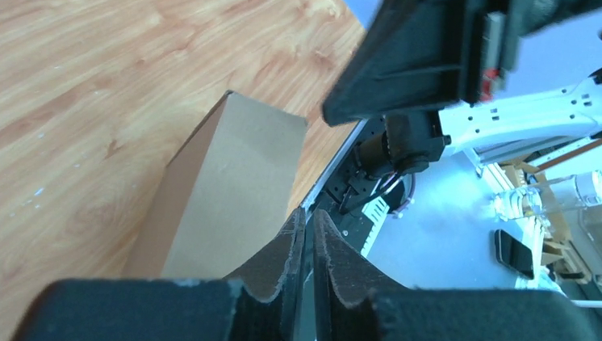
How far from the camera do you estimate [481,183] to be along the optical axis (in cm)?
76.9

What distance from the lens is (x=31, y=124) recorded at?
1.087ft

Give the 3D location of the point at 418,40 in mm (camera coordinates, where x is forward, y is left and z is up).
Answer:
(188, -64, 70)

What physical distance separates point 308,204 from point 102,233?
0.822ft

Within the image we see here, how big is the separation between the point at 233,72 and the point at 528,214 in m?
0.689

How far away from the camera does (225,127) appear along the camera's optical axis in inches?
9.09

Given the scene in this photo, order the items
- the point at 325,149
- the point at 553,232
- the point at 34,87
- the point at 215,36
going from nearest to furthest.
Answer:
1. the point at 34,87
2. the point at 215,36
3. the point at 325,149
4. the point at 553,232

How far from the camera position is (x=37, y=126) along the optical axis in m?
0.333

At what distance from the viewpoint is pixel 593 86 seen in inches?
16.09

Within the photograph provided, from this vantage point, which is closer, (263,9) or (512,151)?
(263,9)

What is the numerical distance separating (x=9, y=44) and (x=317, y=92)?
0.375 metres

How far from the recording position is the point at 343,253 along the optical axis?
93mm

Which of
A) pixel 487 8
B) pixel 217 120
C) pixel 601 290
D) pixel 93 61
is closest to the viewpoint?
pixel 487 8

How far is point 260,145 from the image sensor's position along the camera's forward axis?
238 millimetres

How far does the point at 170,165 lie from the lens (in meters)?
0.366

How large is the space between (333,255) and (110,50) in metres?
0.403

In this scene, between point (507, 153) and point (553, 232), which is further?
point (553, 232)

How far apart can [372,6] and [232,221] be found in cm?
62.2

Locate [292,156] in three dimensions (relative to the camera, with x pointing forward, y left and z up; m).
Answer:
(0.247, 0.006, 0.010)

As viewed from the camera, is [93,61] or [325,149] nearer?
[93,61]

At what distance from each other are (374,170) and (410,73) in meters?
0.342

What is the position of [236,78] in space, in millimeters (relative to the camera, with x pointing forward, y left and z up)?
(477, 87, 124)

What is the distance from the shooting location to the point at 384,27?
19.0cm
